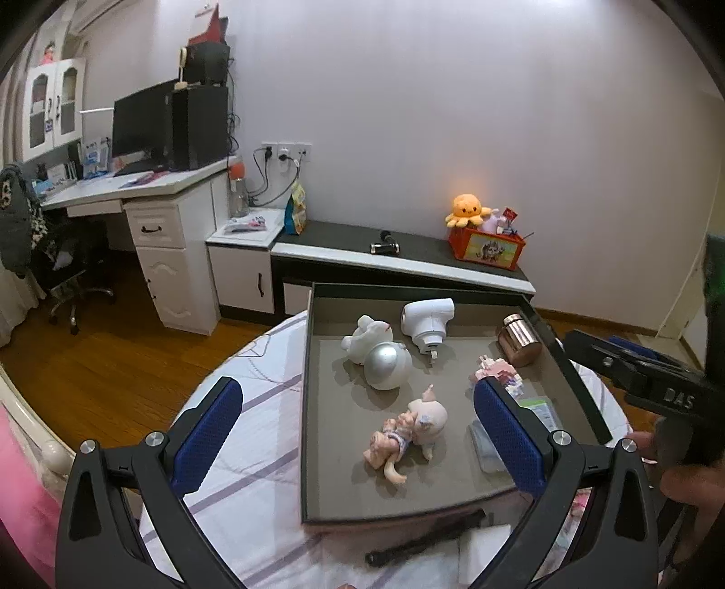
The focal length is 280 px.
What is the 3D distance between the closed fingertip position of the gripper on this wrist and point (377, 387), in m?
0.127

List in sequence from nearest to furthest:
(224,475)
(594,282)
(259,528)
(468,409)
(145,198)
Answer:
(259,528)
(224,475)
(468,409)
(145,198)
(594,282)

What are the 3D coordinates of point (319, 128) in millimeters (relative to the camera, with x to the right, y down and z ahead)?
(-168, -776, 1107)

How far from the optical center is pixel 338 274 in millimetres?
1126

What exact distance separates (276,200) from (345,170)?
37.8 cm

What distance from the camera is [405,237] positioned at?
1.323 m

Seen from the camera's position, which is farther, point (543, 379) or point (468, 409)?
point (543, 379)

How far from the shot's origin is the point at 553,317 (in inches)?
62.95

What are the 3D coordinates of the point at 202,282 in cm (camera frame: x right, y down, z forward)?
(-66.9, -6.8, 108.7)

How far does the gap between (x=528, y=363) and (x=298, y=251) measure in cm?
96.3

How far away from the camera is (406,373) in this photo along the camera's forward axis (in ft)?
0.791

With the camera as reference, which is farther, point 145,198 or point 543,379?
point 145,198

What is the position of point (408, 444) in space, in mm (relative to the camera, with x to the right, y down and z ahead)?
(41, 115, 196)

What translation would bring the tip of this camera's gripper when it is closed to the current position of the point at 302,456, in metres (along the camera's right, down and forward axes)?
(-0.033, 0.064, 0.022)

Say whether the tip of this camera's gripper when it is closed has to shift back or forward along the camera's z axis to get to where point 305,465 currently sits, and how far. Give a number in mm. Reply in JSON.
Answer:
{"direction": "forward", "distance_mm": 19}

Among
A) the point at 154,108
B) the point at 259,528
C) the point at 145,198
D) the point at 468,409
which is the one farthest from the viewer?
the point at 154,108

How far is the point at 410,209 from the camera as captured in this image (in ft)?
4.288

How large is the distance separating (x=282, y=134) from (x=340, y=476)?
53.26 inches

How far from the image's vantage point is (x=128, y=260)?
1.602m

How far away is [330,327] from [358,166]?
109.9 cm

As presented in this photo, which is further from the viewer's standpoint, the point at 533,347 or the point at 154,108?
the point at 154,108

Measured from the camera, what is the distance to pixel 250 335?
1258mm

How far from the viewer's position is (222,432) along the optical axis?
0.275 ft

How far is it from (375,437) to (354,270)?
944mm

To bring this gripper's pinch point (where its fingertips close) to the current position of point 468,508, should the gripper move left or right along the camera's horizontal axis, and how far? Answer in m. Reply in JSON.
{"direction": "right", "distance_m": 0.076}

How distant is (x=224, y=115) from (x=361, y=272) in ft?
3.191

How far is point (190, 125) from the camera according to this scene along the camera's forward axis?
799mm
